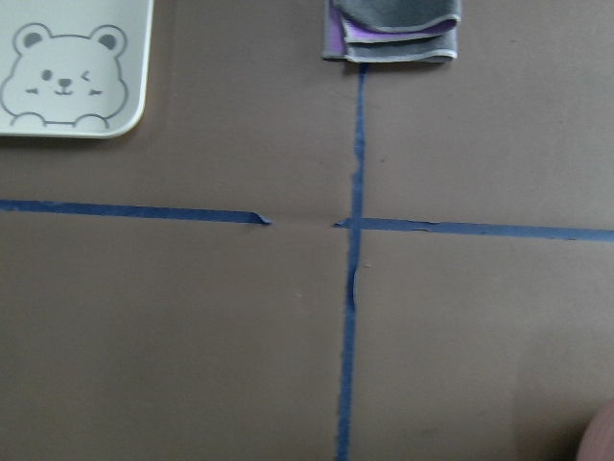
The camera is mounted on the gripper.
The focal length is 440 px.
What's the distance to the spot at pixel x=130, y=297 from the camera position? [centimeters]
37.5 cm
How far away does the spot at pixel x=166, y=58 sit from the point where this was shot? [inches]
15.9 in
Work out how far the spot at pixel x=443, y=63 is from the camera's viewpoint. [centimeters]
40.9 cm
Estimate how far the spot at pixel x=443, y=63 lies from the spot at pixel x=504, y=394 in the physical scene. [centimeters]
29.6 cm
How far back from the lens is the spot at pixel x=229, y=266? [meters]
0.380 m
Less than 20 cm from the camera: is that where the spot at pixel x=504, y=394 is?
no
